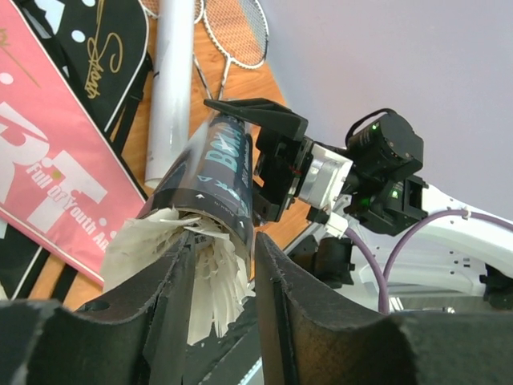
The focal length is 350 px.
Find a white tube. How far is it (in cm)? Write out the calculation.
Location: (170, 102)
Opposite edges: (152, 92), (190, 95)
Size in the image = sqrt((190 - 152)**2 + (95 - 92)**2) = 38 px
Physical size ~ 6.1 cm
Distance from the camera = focal length * physical size / size in the image = 350 * 6.1 / 38 = 56.2 cm
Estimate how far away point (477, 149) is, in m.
0.700
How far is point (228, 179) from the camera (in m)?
0.203
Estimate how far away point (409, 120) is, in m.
0.760
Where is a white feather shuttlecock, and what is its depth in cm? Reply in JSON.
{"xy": [147, 236], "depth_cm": 16.2}
